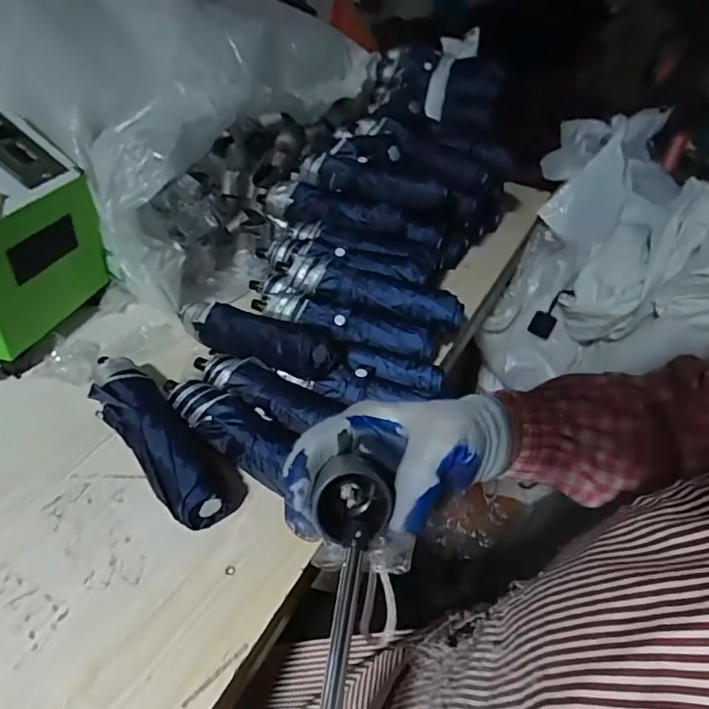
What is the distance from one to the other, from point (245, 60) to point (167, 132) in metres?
0.200

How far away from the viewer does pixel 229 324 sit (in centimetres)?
56.9

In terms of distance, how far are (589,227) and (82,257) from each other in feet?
2.825

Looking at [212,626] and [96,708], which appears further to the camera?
[212,626]

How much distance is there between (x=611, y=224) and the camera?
1016 millimetres

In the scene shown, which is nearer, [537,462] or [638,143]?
[537,462]

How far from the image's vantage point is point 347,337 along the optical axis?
2.000 ft

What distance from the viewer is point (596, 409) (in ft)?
1.179

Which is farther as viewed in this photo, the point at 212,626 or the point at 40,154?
the point at 40,154

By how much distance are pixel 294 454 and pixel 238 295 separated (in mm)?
436

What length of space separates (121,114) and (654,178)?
983 millimetres

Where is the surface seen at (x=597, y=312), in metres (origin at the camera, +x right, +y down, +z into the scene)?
(0.383, -0.065, 0.831)

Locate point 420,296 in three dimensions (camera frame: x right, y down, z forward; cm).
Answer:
(7.6, -6.7, 61.0)

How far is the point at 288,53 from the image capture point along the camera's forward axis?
729 millimetres

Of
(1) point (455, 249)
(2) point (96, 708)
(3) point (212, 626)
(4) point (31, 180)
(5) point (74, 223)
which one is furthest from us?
(1) point (455, 249)

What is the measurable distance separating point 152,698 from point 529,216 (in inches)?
37.23

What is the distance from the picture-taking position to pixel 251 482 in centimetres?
48.0

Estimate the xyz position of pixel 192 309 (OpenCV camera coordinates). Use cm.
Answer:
(-18.4, -5.1, 59.8)

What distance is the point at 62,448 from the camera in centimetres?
49.5

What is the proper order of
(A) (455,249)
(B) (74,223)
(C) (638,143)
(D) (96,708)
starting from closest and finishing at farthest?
(D) (96,708), (B) (74,223), (A) (455,249), (C) (638,143)

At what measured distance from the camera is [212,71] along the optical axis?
61.0cm

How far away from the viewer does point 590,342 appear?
2.997ft

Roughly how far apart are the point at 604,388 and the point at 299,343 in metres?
0.273
